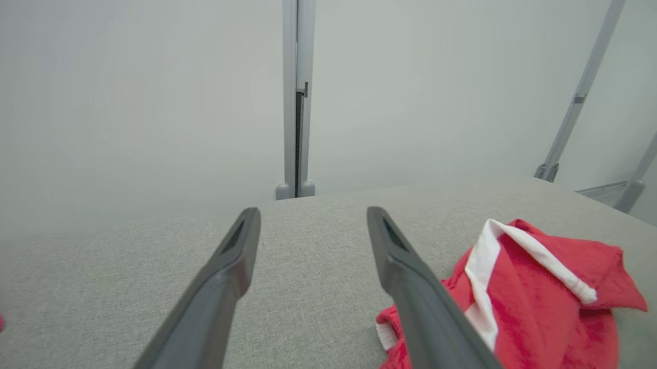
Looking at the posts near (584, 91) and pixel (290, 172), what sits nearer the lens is pixel (290, 172).
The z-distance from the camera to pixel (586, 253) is 9.6in.
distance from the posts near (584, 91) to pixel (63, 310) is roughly 56.2in
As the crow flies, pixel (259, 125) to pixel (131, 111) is 10.7in.
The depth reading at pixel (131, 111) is 21.8in.
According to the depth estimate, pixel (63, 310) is 8.4in from the camera.
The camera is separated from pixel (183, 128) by 23.8in.
